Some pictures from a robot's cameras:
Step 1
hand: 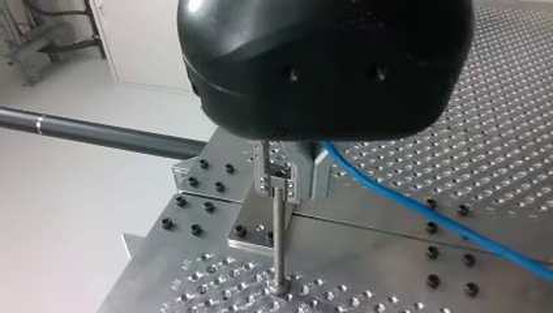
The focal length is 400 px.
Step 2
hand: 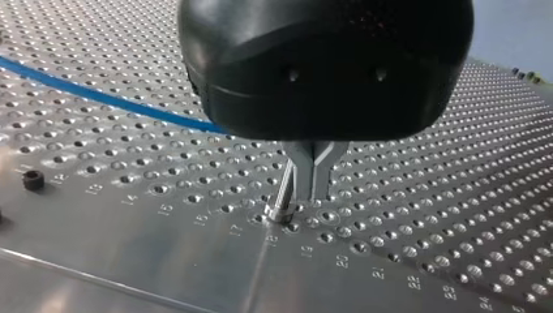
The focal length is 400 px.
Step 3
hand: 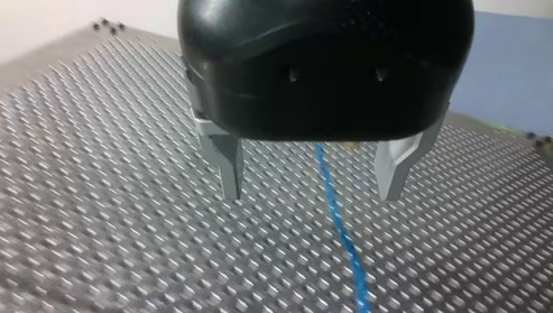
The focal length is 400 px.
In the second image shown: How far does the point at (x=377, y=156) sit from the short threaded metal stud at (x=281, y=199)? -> 13.0 centimeters.
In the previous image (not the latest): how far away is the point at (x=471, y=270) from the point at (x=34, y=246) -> 23.3 centimeters.
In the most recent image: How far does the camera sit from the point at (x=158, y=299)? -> 28.0 centimeters.
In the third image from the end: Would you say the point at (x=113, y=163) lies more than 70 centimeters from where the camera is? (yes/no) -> Yes.
